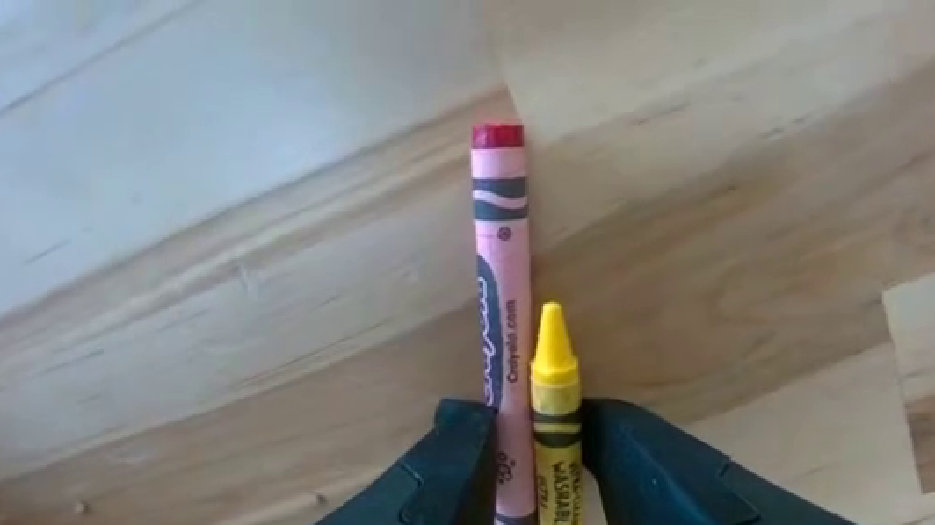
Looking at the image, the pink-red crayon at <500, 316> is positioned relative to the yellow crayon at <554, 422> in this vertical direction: up.
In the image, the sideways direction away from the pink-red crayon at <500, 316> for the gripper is right.
